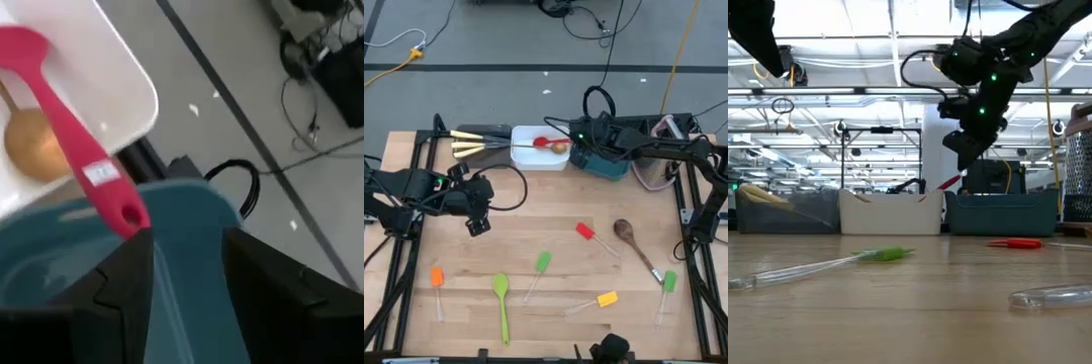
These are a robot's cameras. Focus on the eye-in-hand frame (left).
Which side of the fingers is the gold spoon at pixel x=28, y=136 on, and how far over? 8.7 centimeters left or so.
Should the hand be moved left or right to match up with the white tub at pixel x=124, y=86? The answer is left.
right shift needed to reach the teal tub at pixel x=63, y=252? No.
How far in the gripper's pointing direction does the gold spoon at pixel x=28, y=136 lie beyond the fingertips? The gold spoon at pixel x=28, y=136 is 9.6 centimeters ahead.
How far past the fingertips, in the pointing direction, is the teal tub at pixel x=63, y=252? 7.8 centimeters or so.
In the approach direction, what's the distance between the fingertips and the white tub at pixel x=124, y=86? That'd be 10.2 centimeters.
